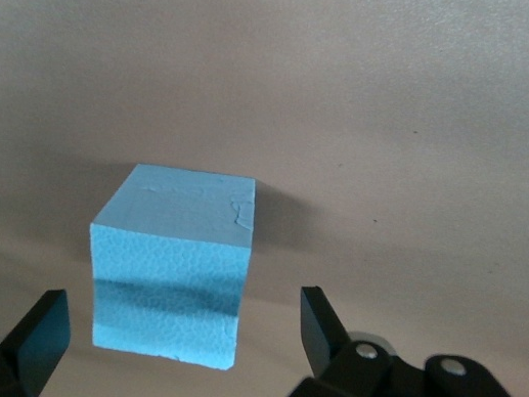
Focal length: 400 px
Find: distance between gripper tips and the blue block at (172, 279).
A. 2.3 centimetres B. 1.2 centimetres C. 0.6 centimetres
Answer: A
